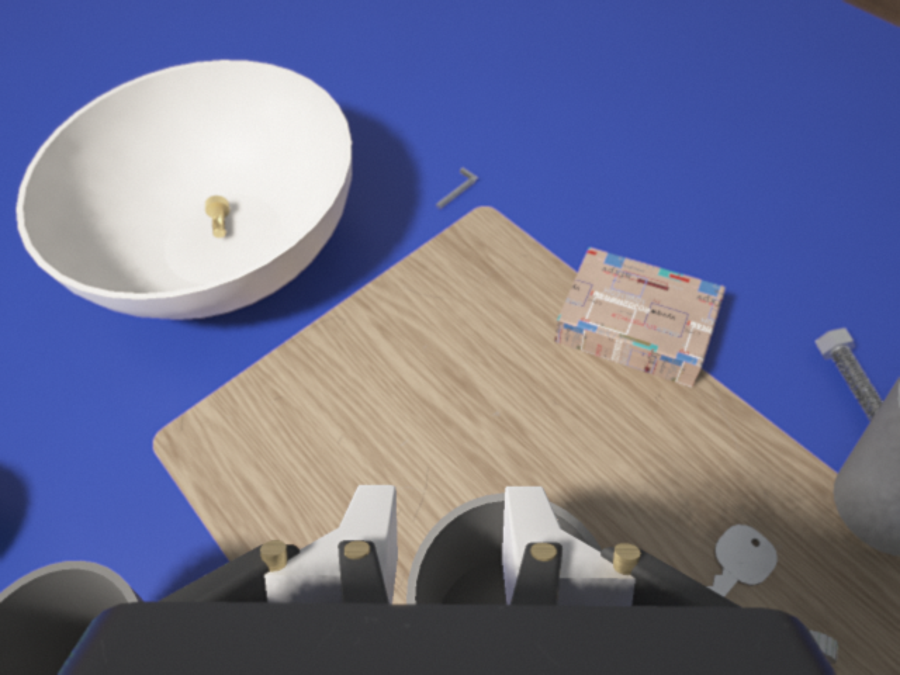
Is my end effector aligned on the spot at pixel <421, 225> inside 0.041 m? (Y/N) Y.
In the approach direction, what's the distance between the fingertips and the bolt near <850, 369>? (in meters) 0.200
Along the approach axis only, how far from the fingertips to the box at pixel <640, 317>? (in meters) 0.219
